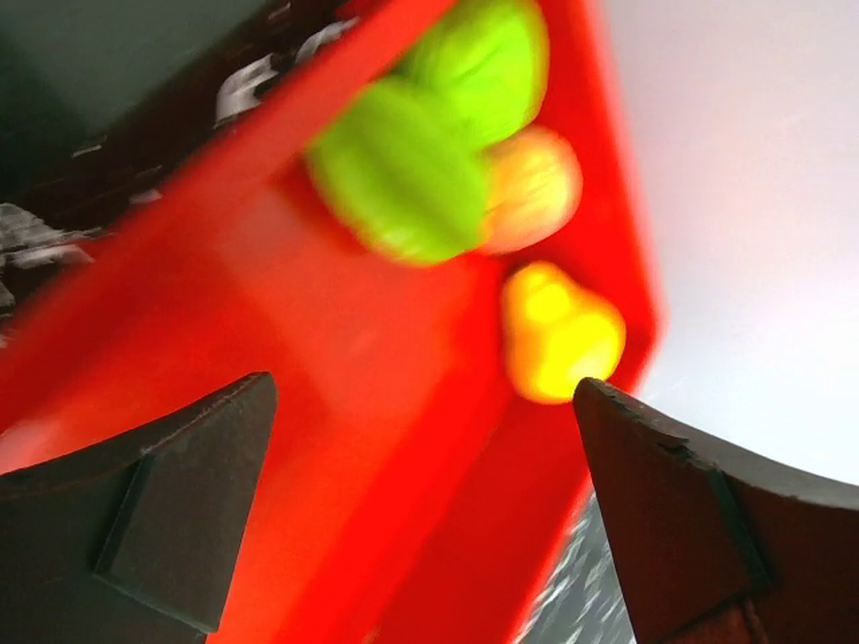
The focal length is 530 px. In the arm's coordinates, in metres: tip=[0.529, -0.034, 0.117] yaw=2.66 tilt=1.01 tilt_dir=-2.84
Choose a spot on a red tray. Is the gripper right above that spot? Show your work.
Red tray: pixel (419, 495)
Going straight down, the gripper lands at: (240, 334)
Offset right in the picture ≈ 0.109 m
Offset up in the picture ≈ -0.122 m
Picture right, in the arm's axes = (cos(yaw), sin(yaw)) = (cos(2.66), sin(2.66)) = (-0.886, 0.463)
Picture up, in the arm's axes = (-sin(yaw), cos(yaw)) = (-0.463, -0.886)
Move = offset right × picture right + offset up × picture up = 0.109 × (-0.886, 0.463) + (-0.122) × (-0.463, -0.886) = (-0.040, 0.159) m
Goal = tip + move = (0.529, -0.034) + (-0.040, 0.159) = (0.489, 0.125) m
Length of the move = √((-0.040)² + 0.159²) = 0.164 m
Lined up (within 0.02 m)? 0.164 ≥ 0.02, so no
